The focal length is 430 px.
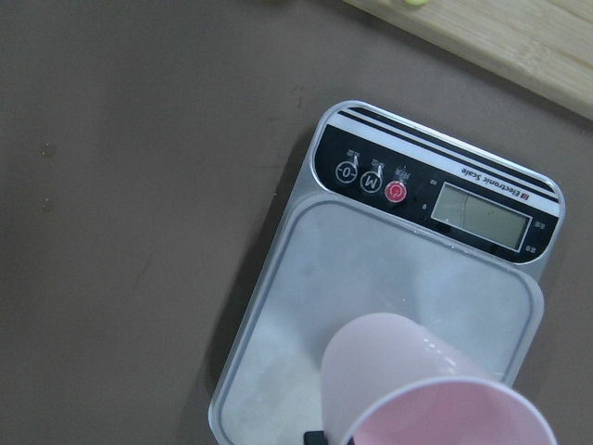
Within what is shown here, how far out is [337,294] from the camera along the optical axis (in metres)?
0.222

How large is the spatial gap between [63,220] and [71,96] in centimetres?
7.1

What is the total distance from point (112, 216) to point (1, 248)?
0.222 feet

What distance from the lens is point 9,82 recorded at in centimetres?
24.6

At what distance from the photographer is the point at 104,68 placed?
9.74 inches

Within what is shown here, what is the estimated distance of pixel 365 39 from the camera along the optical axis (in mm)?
251

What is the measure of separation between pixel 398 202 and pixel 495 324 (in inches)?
3.20

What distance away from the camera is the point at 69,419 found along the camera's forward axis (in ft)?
0.848

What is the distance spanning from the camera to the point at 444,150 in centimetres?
23.6

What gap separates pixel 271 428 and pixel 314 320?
63mm

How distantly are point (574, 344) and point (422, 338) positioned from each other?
13.1 centimetres

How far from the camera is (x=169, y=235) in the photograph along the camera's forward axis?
25.4 cm

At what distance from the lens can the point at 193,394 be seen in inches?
10.25

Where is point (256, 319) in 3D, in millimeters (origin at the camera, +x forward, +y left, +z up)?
(222, 21, -49)

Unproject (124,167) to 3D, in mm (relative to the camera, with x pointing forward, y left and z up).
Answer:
(251, 100, 34)

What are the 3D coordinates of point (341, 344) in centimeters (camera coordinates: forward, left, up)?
(21.0, -2.2, -5.8)

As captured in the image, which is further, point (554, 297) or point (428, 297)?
point (554, 297)

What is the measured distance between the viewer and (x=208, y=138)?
25.2 cm

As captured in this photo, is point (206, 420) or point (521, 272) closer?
point (521, 272)

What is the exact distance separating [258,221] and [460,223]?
0.375ft
